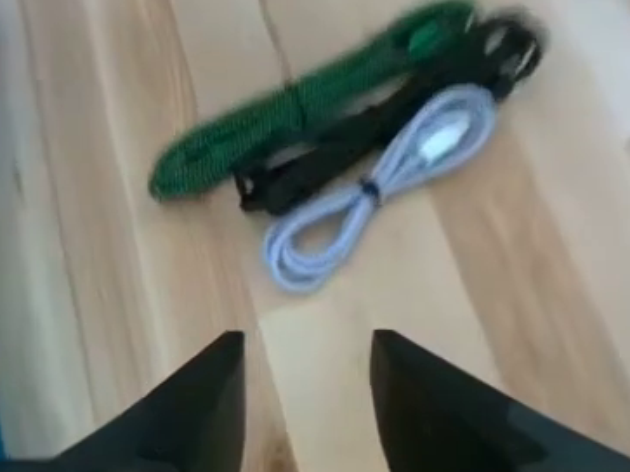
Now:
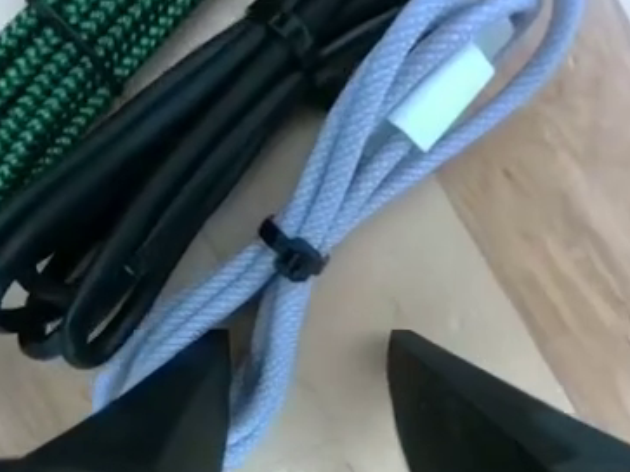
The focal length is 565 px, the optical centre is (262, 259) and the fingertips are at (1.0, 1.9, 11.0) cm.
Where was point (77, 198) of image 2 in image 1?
[282, 156]
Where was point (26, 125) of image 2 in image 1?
[265, 129]
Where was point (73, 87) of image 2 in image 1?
[290, 120]
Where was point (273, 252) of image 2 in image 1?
[361, 187]
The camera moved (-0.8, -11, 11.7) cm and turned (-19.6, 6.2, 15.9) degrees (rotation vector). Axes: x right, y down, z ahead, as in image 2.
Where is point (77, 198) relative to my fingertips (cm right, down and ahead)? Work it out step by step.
In image 1: (282, 156)
Lens distortion: small
Without the rotation = (282, 156) rotated by (19.6, -6.2, -15.9) degrees = (157, -58)
Disparity in y = -58 - 198 = -256 px
Pixels from centre = -58 - 259 = -317 px
Depth = (focal length * move down - pixels from centre * move ahead) / disparity = (565 * (-11) - (-317) * 11.7) / (-256) = (-6215 - (-3708.9)) / (-256) = -2506.1 / (-256) = 9.8 cm
Right of the camera = (x - centre x) * depth / focal length = (77 - 262) * 9.8 / 565 = -3.2 cm
Down from the camera = (y - centre y) * depth / focal length = (198 - 259) * 9.8 / 565 = -1.1 cm
Offset = (right, down, depth) - fingertips = (-3.2, -1.1, 9.8) - (1.0, 1.9, 11.0) = (-4.2, -3.0, -1.2) cm
Between the fingers? no
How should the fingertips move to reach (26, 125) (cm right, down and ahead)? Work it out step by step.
In image 1: (265, 129)
Lens distortion: small
Without the rotation = (265, 129) rotated by (19.6, -6.2, -15.9) degrees = (128, -87)
Disparity in y = -87 - 125 = -212 px
Pixels from centre = -87 - 259 = -346 px
Depth = (focal length * move down - pixels from centre * move ahead) / disparity = (565 * (-11) - (-346) * 11.7) / (-212) = (-6215 - (-4048.2)) / (-212) = -2166.8 / (-212) = 10.2 cm
Right of the camera = (x - centre x) * depth / focal length = (26 - 262) * 10.2 / 565 = -4.3 cm
Down from the camera = (y - centre y) * depth / focal length = (125 - 259) * 10.2 / 565 = -2.4 cm
Offset = (right, down, depth) - fingertips = (-4.3, -2.4, 10.2) - (1.0, 1.9, 11.0) = (-5.3, -4.3, -0.8) cm
Between the fingers? no
